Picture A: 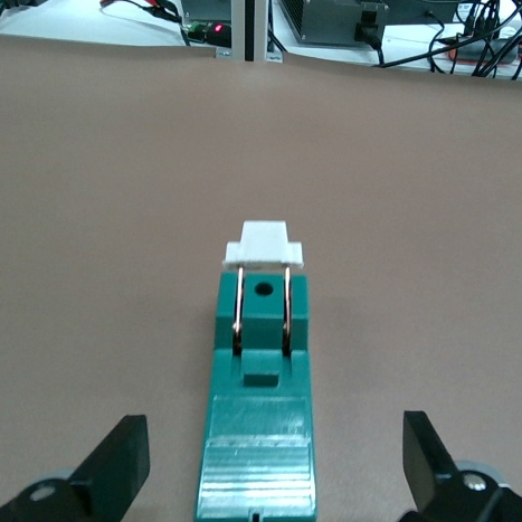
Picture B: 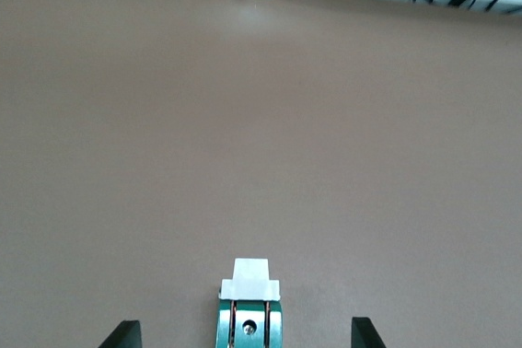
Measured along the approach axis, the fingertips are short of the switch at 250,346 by 2 inches.
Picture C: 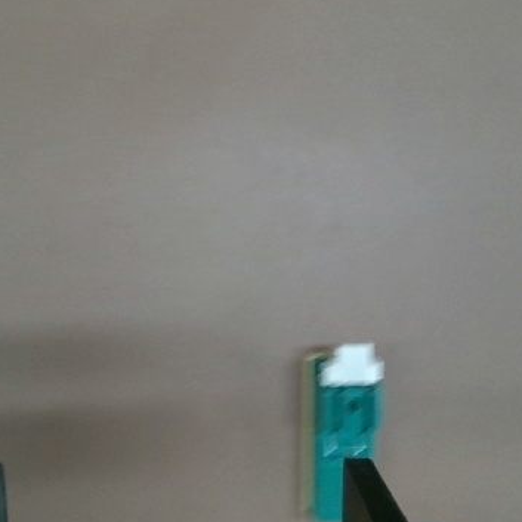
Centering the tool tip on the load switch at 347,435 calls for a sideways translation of 4 inches right.
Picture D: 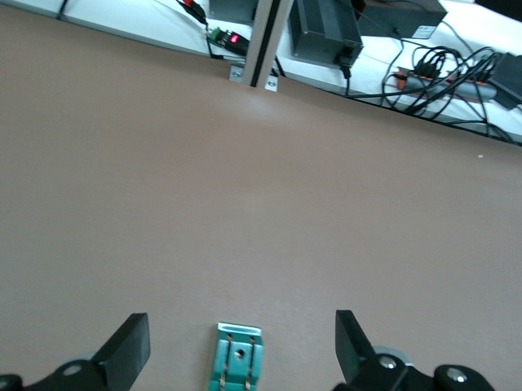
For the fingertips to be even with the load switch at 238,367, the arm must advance 4 inches.
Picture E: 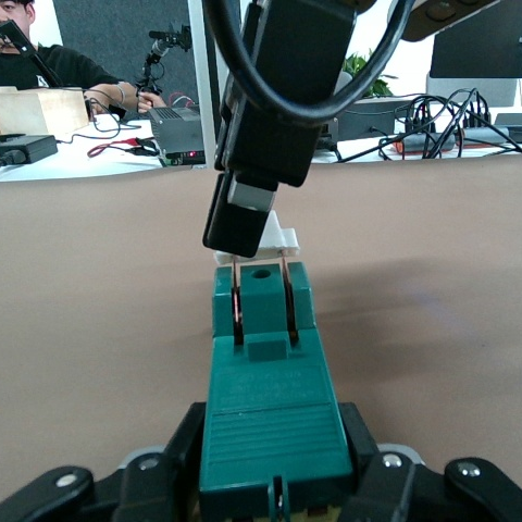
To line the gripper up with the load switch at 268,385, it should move 0 inches left and 1 inch up.
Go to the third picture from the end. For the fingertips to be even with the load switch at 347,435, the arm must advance 9 inches.
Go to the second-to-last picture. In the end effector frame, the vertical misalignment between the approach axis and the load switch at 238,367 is 4 inches down.
